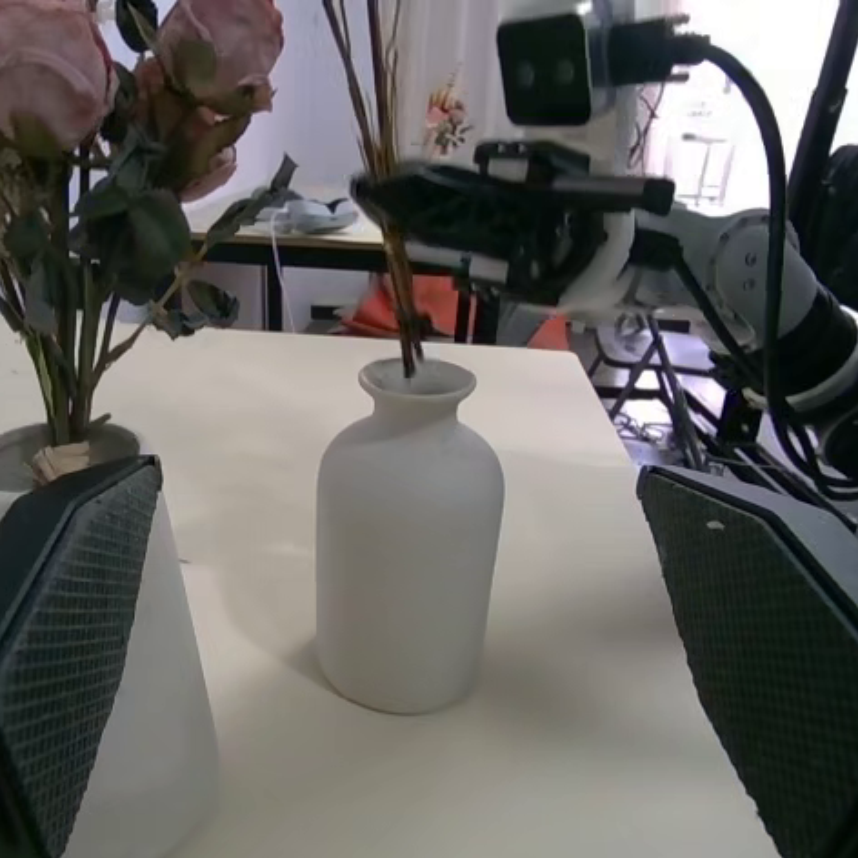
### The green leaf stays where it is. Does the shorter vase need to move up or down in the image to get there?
up

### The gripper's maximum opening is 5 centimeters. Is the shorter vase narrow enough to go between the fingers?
no

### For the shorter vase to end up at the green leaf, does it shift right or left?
left

